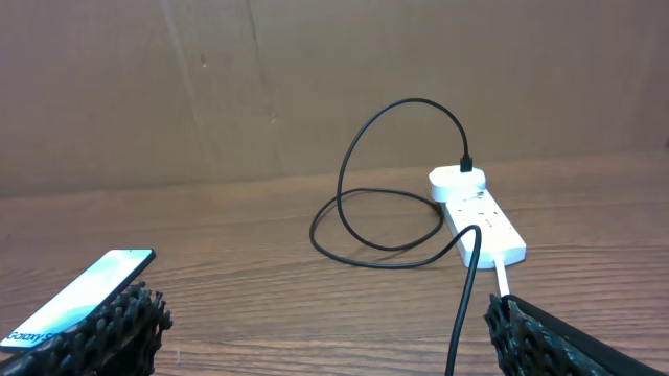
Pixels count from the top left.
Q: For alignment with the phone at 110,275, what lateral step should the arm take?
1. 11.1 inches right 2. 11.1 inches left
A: 2
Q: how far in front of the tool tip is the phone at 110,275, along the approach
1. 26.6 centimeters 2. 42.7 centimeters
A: 1
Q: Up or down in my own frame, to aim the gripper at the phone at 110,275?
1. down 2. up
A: 1
